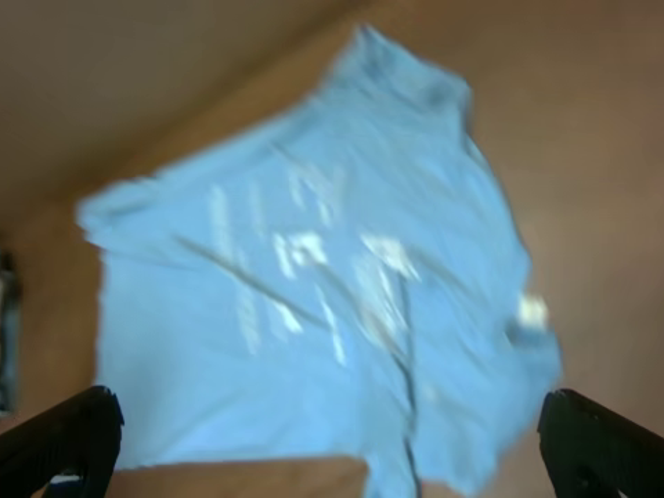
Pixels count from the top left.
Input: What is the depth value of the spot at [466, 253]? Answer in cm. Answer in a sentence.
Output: From the lens, the spot at [466, 253] is about 49.7 cm away.
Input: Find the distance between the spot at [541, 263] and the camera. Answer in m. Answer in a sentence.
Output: In camera coordinates, the spot at [541, 263] has a depth of 0.465 m.
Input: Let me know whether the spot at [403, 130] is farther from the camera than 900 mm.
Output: No
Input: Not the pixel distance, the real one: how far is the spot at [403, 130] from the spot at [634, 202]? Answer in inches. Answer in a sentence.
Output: The Euclidean distance from the spot at [403, 130] to the spot at [634, 202] measures 10.2 in.
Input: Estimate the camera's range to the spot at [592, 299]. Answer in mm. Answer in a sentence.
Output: From where the picture was taken, the spot at [592, 299] is about 441 mm away.
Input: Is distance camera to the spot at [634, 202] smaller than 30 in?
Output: Yes
